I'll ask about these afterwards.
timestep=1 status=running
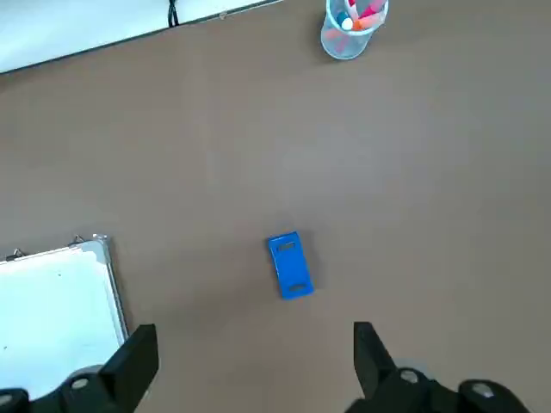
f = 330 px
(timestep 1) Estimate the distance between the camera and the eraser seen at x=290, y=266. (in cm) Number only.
55.7
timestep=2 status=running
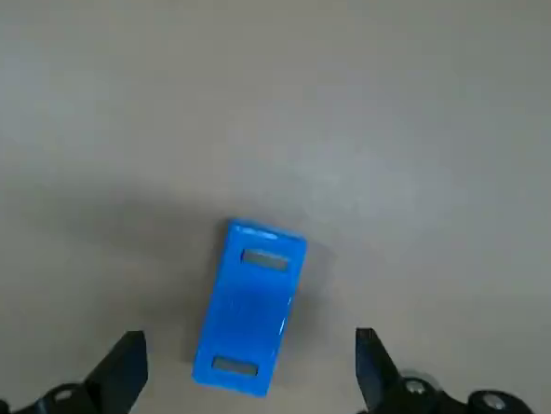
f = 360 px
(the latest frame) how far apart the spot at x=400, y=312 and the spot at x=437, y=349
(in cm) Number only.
4.0
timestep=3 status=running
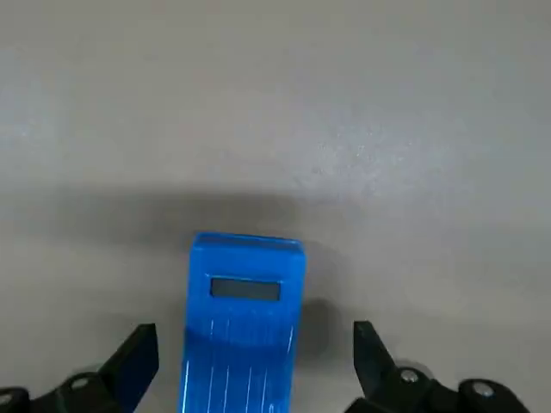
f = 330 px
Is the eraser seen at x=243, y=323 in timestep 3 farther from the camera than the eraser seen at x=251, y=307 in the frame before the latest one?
No.
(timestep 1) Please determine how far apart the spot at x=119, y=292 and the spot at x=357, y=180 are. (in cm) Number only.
47.4
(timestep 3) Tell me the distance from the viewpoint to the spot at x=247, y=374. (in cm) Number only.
14.8
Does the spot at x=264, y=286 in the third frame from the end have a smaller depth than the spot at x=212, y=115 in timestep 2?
No.
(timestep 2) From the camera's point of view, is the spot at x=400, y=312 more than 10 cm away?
Yes.
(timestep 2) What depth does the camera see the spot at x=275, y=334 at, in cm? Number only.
23.1
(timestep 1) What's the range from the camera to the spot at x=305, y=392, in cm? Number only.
60.0
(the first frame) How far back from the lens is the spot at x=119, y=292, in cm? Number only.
60.6
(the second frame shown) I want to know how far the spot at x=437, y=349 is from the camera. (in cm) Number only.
26.8
